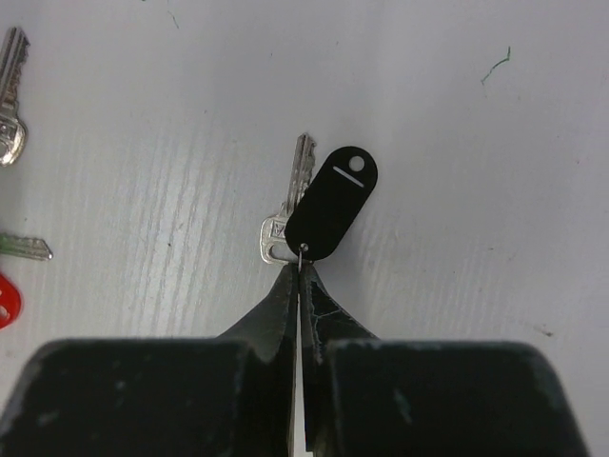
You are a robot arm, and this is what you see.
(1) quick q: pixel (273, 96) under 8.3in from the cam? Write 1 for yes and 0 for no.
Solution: 1
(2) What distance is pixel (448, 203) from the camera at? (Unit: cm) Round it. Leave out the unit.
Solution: 15
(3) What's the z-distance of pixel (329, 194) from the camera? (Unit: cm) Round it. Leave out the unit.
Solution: 15
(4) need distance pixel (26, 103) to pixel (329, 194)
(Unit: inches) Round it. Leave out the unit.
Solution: 5
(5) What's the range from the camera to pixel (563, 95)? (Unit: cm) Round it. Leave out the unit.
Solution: 14
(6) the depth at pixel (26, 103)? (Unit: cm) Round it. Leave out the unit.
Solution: 14
